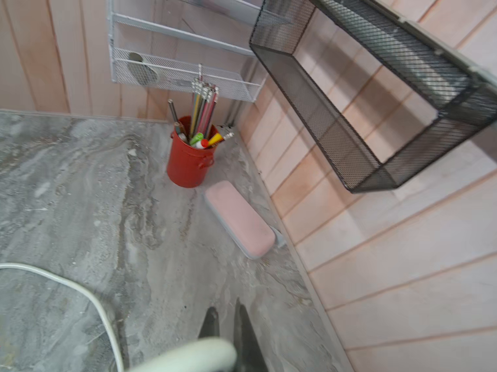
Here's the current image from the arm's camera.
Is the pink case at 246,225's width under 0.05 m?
no
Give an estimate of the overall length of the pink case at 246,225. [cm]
Roughly 17.2 cm.
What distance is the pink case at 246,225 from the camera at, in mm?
About 449 mm.
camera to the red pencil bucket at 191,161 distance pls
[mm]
It's roughly 439 mm from the lens.
